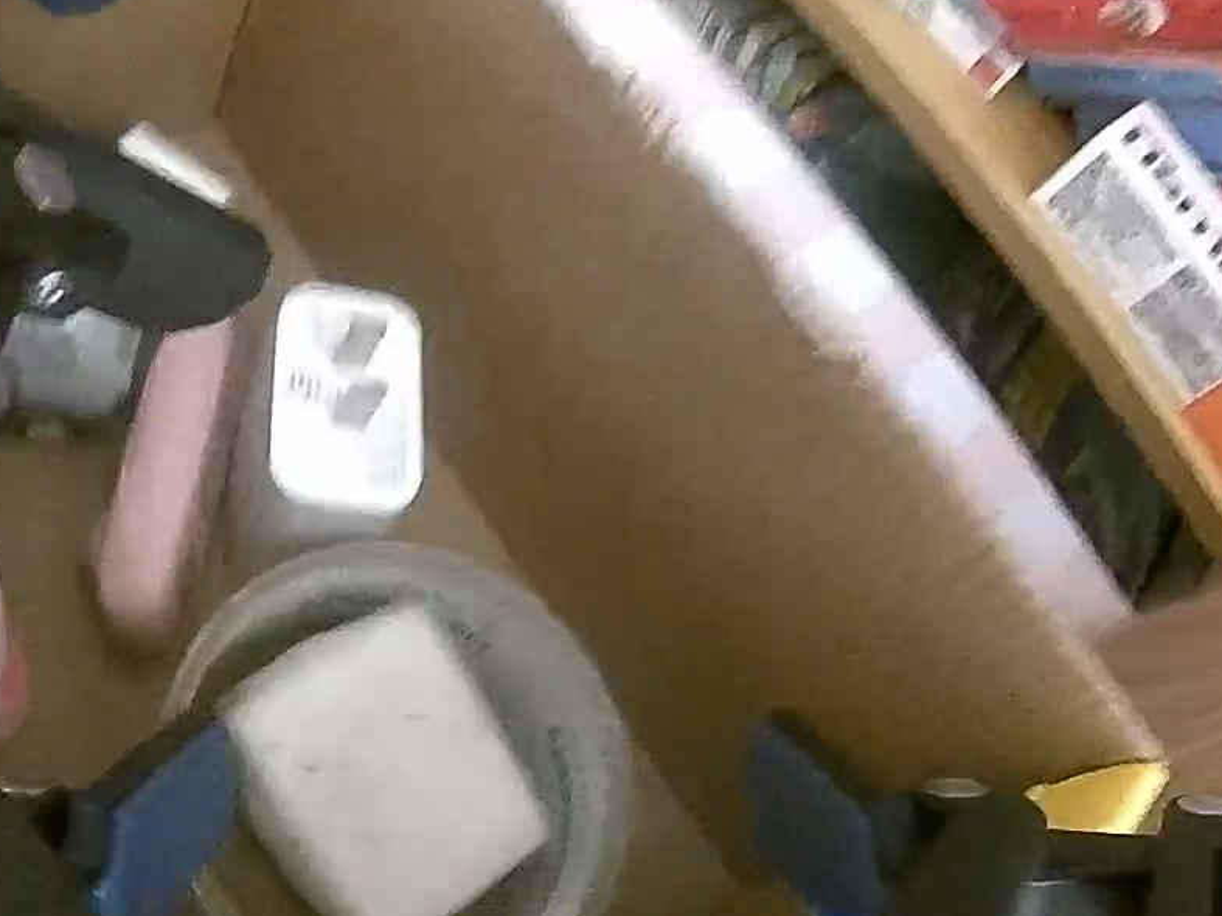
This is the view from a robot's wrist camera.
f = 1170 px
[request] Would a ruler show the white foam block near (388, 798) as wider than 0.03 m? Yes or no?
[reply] Yes.
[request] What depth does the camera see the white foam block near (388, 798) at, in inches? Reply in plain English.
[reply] Looking through the camera, the white foam block near (388, 798) is about 7.4 in away.
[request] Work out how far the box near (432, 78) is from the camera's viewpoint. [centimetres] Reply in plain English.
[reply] In camera coordinates, the box near (432, 78) has a depth of 21.4 cm.
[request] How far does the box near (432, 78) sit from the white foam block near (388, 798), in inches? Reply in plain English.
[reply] Measured point to point, the white foam block near (388, 798) and the box near (432, 78) are 5.2 in apart.
